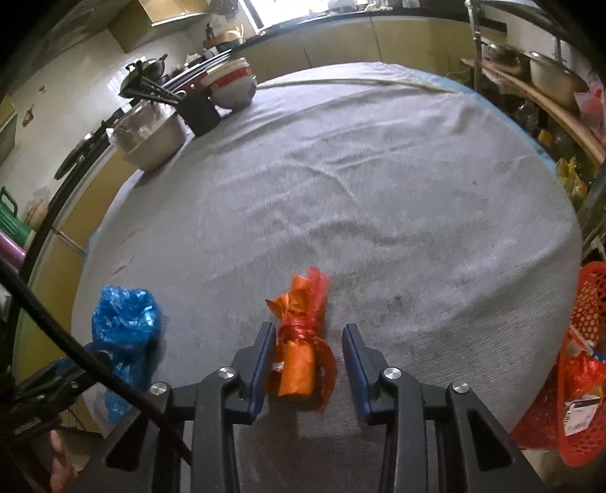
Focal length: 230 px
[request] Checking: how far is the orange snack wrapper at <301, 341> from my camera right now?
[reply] approximately 11.0 cm
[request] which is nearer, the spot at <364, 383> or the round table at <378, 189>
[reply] the spot at <364, 383>
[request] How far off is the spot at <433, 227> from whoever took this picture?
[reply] approximately 14.8 cm
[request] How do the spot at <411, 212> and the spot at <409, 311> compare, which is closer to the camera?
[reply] the spot at <409, 311>
